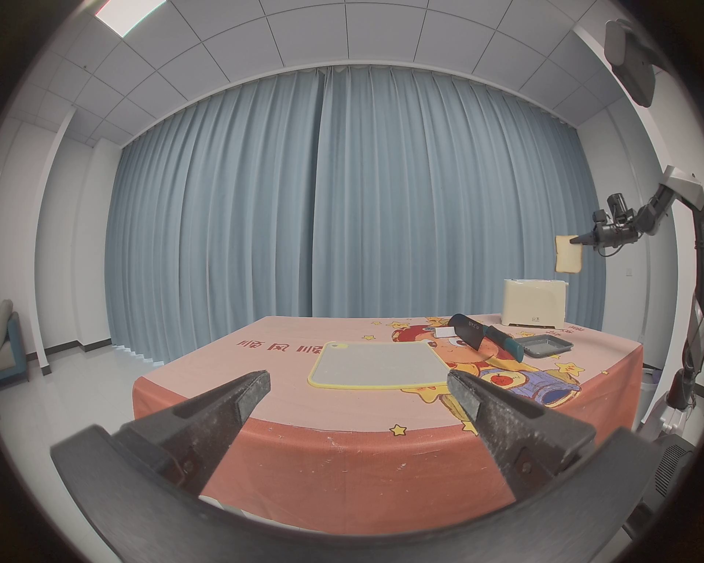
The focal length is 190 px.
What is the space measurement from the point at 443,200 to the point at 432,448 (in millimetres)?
1400

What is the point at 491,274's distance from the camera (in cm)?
120.9

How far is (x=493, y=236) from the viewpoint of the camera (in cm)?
120.4

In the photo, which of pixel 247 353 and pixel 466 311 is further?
pixel 466 311

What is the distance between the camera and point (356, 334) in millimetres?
544

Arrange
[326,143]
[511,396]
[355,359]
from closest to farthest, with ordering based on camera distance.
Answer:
[511,396] < [355,359] < [326,143]

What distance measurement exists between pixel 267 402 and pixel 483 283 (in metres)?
1.450

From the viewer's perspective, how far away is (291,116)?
1.217m

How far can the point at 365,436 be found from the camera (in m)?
0.179

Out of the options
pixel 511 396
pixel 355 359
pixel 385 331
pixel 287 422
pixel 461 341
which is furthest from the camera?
pixel 385 331

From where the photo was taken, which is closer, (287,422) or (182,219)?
(287,422)

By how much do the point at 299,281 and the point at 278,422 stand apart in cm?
105.9

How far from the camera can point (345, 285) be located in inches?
48.00

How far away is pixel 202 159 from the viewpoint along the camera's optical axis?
123.8cm

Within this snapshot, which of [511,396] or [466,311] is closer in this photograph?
[511,396]

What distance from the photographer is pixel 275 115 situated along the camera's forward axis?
1.233m

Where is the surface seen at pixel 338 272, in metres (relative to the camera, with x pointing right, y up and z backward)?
(-0.086, 0.049, -1.237)

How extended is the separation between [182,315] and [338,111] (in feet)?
6.875

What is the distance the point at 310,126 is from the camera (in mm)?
1206

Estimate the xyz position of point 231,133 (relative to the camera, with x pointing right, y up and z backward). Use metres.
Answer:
(-1.037, 1.269, -1.244)

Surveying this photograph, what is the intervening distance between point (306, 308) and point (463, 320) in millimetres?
974

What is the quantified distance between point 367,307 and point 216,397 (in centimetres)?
121.4

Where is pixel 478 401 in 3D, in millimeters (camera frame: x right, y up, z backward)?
(56, -54, -66)
